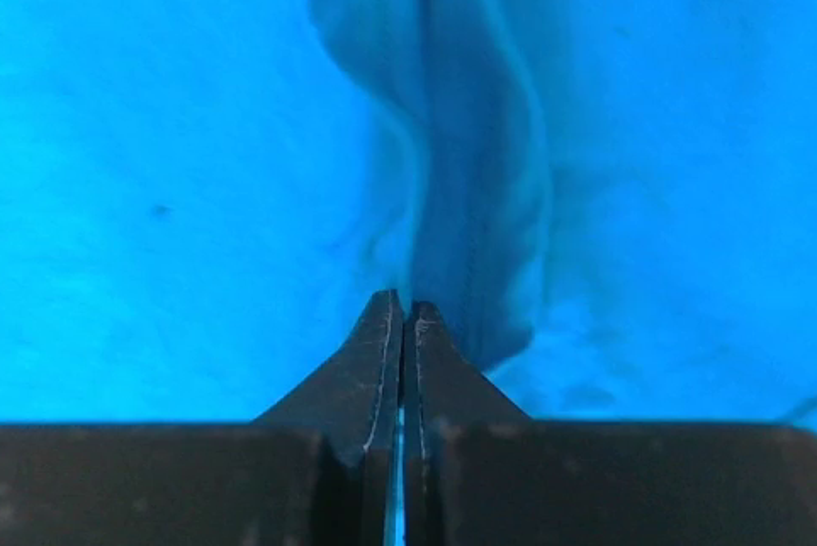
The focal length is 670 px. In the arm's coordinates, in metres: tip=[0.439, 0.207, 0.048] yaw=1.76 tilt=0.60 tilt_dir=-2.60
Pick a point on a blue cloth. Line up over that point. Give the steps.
Blue cloth: pixel (607, 91)
Spot straight below the gripper: (420, 284)
Error right in the picture ≈ 0.041 m
Error up in the picture ≈ 0.048 m
Picture right, in the arm's axes = (cos(yaw), sin(yaw)) = (cos(1.76), sin(1.76)) = (-0.188, 0.982)
Picture up, in the arm's axes = (-sin(yaw), cos(yaw)) = (-0.982, -0.188)
Move = error right * picture right + error up * picture up = 0.041 * (-0.188, 0.982) + 0.048 * (-0.982, -0.188) = (-0.055, 0.031) m
New position = tip + move = (0.439, 0.207) + (-0.055, 0.031) = (0.384, 0.238) m
Distance to move = sqrt((-0.055)^2 + 0.031^2) = 0.063 m
Lined up already (within 0.02 m)? 0.063 >= 0.02, so no
